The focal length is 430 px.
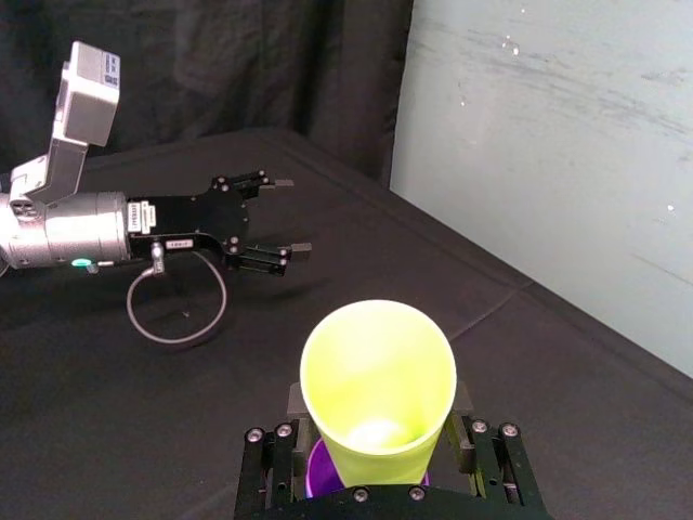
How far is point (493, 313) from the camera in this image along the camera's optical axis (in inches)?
18.19

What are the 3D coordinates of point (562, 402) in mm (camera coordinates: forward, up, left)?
(377, -121, -189)

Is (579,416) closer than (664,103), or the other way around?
(579,416)

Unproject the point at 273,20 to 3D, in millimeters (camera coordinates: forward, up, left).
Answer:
(711, 415, 130)

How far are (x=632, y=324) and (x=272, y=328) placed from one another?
609 millimetres

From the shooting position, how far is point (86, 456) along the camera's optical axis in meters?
0.31

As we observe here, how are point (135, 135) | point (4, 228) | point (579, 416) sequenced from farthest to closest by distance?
1. point (135, 135)
2. point (579, 416)
3. point (4, 228)

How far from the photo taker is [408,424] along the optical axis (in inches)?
7.75

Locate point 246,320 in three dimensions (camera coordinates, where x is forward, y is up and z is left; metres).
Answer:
(0.426, -0.053, 0.104)

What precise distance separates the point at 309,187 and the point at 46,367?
408mm

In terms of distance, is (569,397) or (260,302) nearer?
(569,397)

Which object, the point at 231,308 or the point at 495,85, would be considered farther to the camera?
the point at 495,85

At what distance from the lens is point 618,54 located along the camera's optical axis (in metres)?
0.59

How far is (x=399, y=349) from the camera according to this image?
18.0cm

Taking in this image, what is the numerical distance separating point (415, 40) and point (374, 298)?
0.65 metres

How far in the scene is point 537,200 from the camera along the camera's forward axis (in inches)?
30.03

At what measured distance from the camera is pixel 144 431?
32.6 cm

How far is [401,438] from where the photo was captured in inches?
7.97

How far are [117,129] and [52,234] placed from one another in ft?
1.51

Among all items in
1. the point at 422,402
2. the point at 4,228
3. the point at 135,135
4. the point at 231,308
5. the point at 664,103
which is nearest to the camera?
the point at 422,402

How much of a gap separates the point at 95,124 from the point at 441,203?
797mm

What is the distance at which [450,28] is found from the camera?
79.1 centimetres

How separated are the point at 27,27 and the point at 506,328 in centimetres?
72.1
